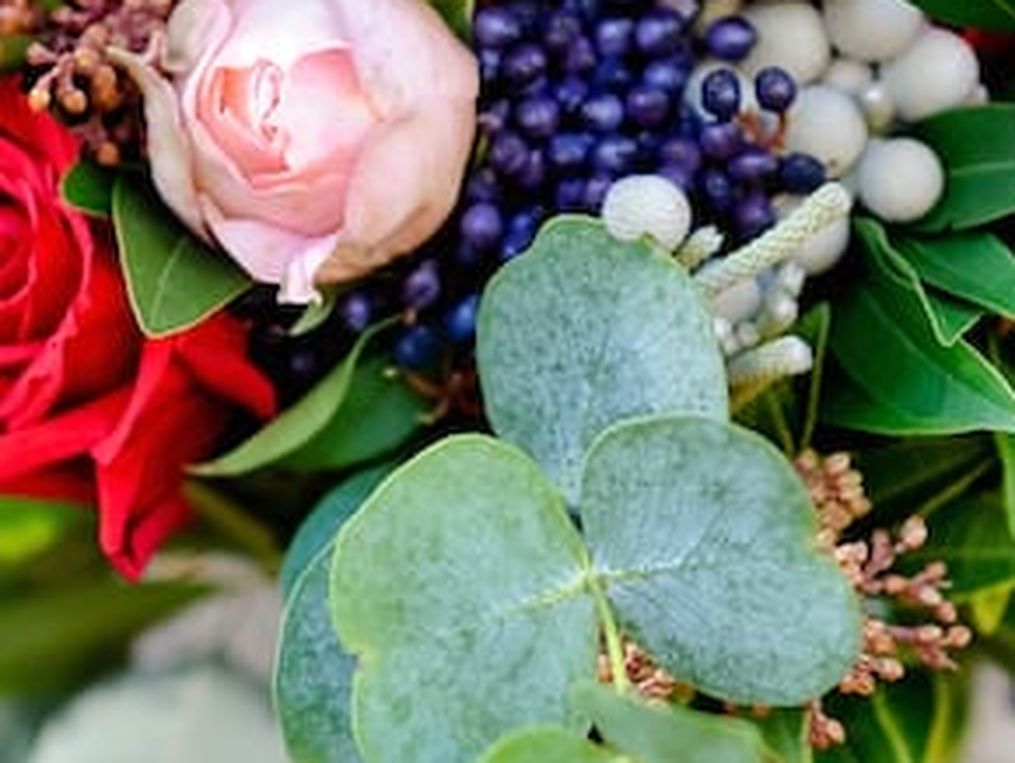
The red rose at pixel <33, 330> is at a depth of 70.9 cm.
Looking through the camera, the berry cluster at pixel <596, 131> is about 69.8 cm away.
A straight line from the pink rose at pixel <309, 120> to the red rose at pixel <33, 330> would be 5.7 cm long.
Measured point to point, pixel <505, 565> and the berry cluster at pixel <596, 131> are 7.4 cm apart.
